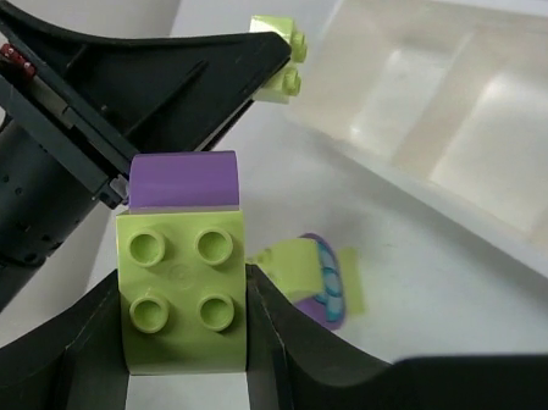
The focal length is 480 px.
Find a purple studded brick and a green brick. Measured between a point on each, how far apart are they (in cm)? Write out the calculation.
Purple studded brick: at (167, 179), depth ≈ 13.8 cm
Green brick: at (181, 259), depth ≈ 12.5 cm
Offset in the image plane ≈ 2.2 cm
Depth offset = 13.8 - 12.5 = 1.3 cm
Total distance = sqrt(offset in the image plane^2 + depth offset^2) = sqrt(2.2^2 + 1.3^2) = 2.6 cm
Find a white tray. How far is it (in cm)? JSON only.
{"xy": [454, 93], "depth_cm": 26.7}
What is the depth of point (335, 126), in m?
0.35
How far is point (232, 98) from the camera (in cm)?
20.0
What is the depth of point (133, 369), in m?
0.13
